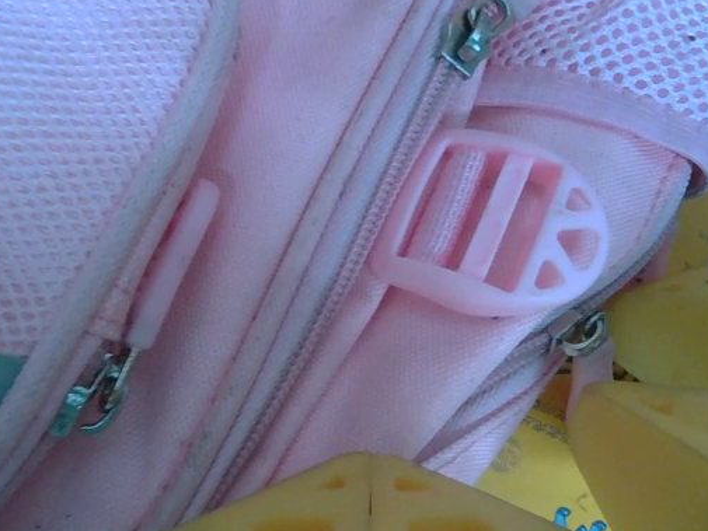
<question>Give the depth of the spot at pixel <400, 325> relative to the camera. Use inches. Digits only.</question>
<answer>4</answer>
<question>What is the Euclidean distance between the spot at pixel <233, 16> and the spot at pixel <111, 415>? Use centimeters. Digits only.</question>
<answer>7</answer>
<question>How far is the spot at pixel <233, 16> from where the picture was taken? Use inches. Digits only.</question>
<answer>4</answer>
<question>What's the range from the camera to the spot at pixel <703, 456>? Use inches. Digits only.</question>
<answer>3</answer>
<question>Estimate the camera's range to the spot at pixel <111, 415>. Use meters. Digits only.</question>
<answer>0.09</answer>
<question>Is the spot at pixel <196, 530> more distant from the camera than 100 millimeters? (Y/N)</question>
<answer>N</answer>
